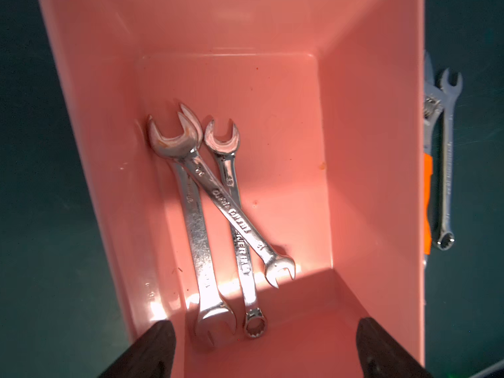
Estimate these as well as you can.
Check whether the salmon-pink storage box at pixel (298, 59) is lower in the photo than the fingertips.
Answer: No.
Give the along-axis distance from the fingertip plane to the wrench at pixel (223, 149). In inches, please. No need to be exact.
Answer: Around 4 in.
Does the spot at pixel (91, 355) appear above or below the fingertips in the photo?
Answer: Below.
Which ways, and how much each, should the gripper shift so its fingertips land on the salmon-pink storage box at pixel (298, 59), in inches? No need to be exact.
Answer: Right: 1 in; up: 4 in; forward: 5 in.
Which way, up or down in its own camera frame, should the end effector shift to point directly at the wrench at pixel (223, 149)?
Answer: Up.
